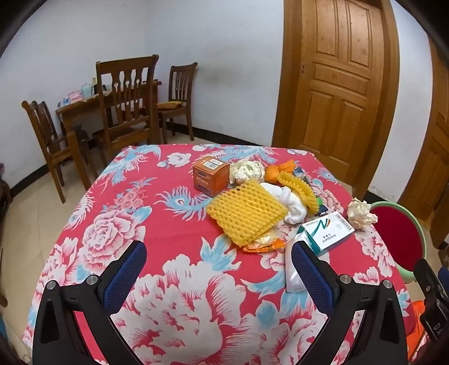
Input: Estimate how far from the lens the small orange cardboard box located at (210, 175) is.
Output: 26.1 centimetres
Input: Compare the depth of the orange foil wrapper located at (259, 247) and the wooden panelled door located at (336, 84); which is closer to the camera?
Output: The orange foil wrapper
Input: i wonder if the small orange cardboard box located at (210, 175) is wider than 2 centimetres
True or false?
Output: True
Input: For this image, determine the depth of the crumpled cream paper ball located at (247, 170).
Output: 28.9 centimetres
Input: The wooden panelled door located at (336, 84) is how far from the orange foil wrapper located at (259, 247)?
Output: 159.4 centimetres
